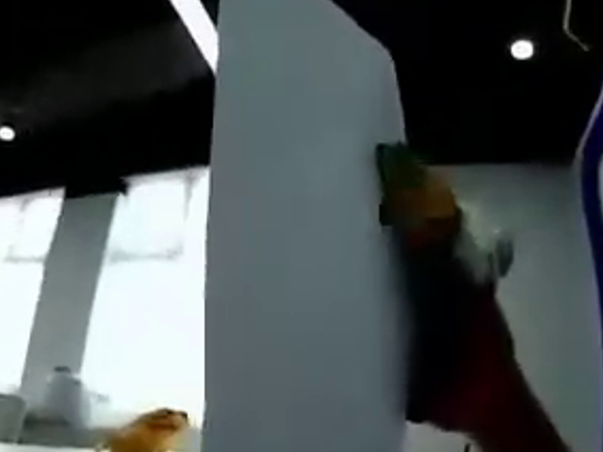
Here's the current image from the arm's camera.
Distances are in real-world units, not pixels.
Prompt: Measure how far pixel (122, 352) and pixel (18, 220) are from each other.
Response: 187.1 cm.

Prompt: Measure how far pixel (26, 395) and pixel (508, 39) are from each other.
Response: 367.5 cm.

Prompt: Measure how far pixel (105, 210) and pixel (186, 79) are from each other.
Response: 130.4 cm.

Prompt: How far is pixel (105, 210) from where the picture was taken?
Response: 331.4 cm.

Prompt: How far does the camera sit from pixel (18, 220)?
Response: 354.8 cm.

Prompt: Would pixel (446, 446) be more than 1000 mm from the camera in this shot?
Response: Yep.

